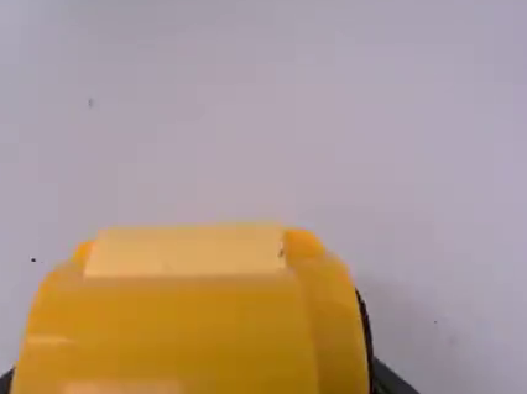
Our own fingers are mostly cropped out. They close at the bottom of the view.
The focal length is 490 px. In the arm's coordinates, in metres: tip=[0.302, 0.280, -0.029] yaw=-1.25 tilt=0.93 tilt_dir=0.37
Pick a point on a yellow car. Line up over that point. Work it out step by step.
Yellow car: at (172, 337)
Where the gripper would land: (201, 385)
Offset right in the picture ~ -0.001 m
Offset up in the picture ~ 0.001 m
Picture right, in the arm's axes = (cos(yaw), sin(yaw)) = (cos(-1.25), sin(-1.25)) = (0.315, -0.949)
Picture up, in the arm's axes = (-sin(yaw), cos(yaw)) = (0.949, 0.315)
Move = offset right * picture right + offset up * picture up = -0.001 * (0.315, -0.949) + 0.001 * (0.949, 0.315) = (0.001, 0.001) m
Goal = tip + move = (0.302, 0.280) + (0.001, 0.001) = (0.303, 0.281) m
Distance to move = sqrt(0.001**2 + 0.001**2) = 0.001 m
Already lined up (within 0.02 m)? 0.001 < 0.02, so yes
